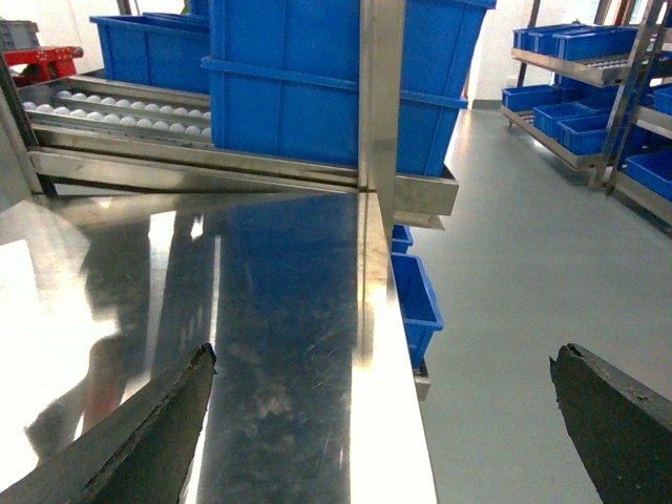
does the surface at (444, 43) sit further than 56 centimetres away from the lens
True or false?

True

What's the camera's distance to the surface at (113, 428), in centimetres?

7.3 centimetres from the camera.

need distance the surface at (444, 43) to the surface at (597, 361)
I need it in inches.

About 29.2 inches apart.

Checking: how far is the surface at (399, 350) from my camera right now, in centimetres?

40.4 centimetres from the camera.

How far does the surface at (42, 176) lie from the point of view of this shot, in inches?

About 29.4 inches from the camera.

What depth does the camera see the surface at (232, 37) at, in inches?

28.3 inches.

